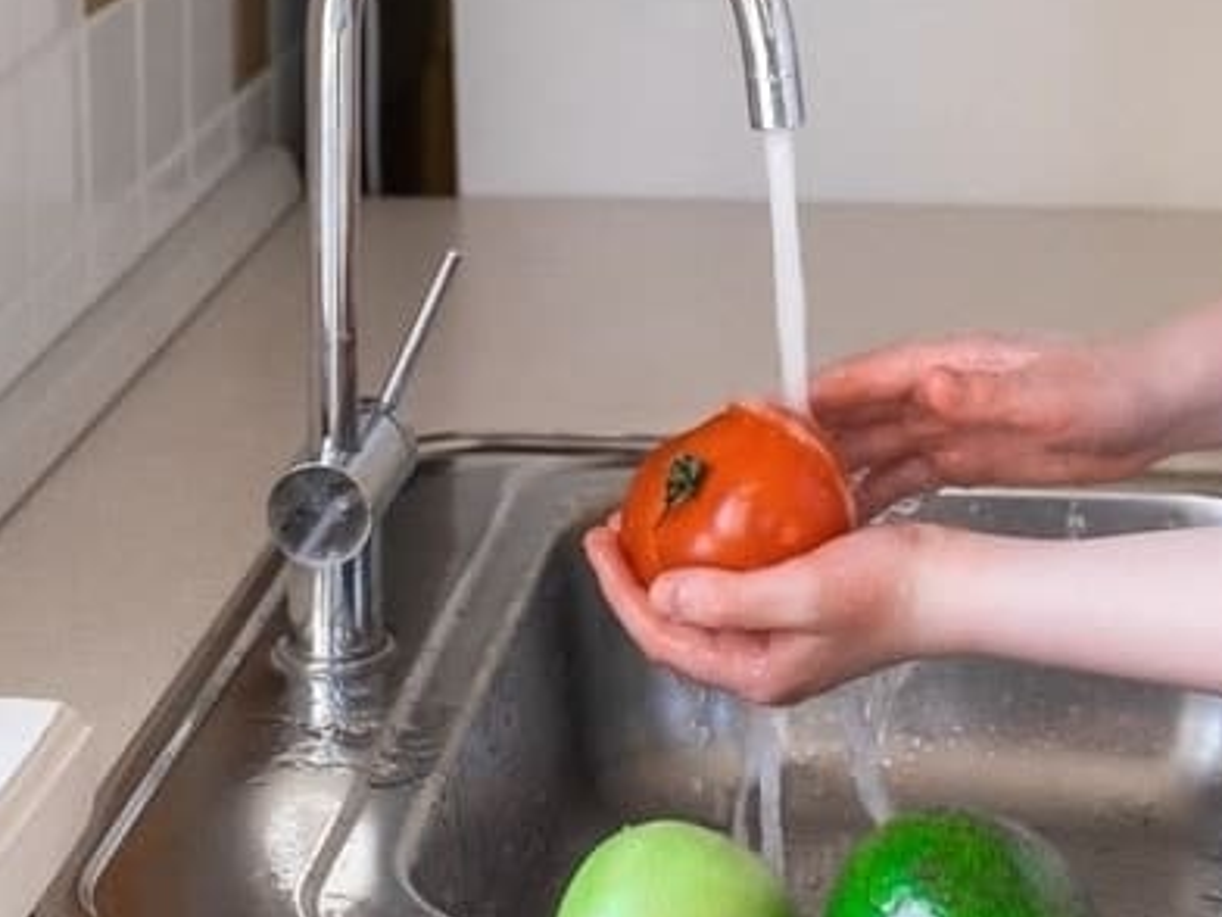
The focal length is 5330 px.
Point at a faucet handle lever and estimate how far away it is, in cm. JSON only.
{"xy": [419, 335], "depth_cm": 199.2}
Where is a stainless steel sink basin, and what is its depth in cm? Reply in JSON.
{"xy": [628, 740], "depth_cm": 216.9}
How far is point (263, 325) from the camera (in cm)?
239.8
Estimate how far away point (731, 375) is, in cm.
232.4
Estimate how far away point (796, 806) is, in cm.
215.6
